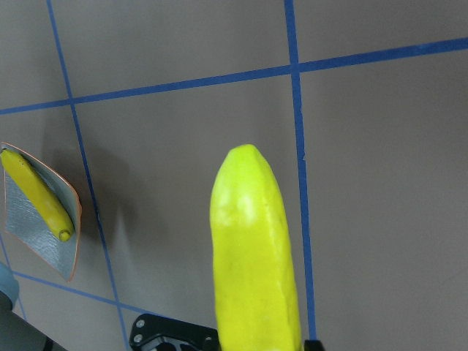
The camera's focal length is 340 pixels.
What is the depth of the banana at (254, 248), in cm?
14.6
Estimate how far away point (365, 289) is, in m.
0.408
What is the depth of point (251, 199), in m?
0.139
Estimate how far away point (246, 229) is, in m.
0.138
